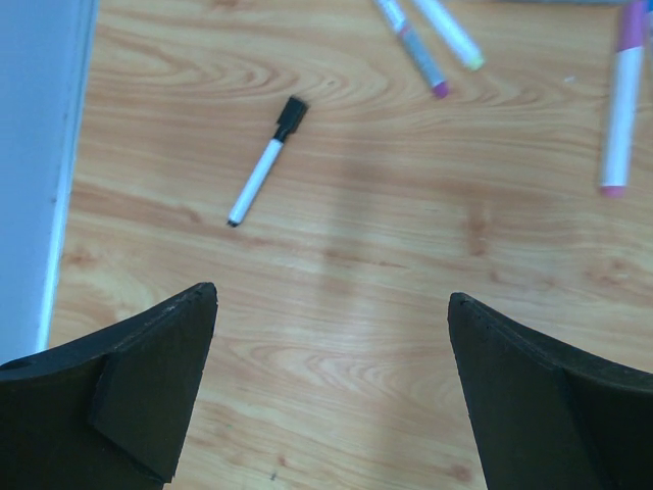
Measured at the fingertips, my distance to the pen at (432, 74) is 192 millimetres.
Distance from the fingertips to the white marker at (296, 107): 182 millimetres.
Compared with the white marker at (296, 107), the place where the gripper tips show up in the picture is lower.
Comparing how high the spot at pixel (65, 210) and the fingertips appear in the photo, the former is higher.
